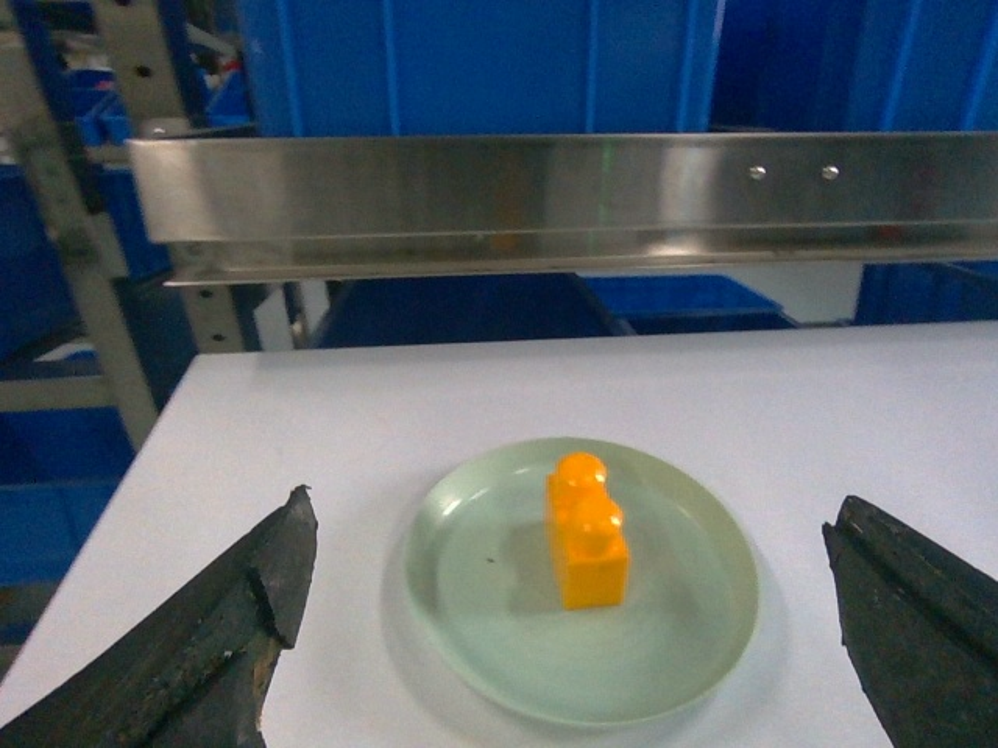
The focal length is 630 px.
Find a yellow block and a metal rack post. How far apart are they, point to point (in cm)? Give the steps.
Yellow block: at (588, 532), depth: about 29.1 cm
Metal rack post: at (70, 236), depth: about 55.5 cm
Gap across the image: about 47.3 cm
Depth gap = 55.5 - 29.1 = 26.4 cm
Straight-line distance = sqrt(gap across the image^2 + depth gap^2) = sqrt(47.3^2 + 26.4^2) = 54.2 cm
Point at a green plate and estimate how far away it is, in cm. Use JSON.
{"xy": [499, 608], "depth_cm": 31.3}
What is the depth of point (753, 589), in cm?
30.7
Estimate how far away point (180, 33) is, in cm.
51.0
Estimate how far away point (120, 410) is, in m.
0.64
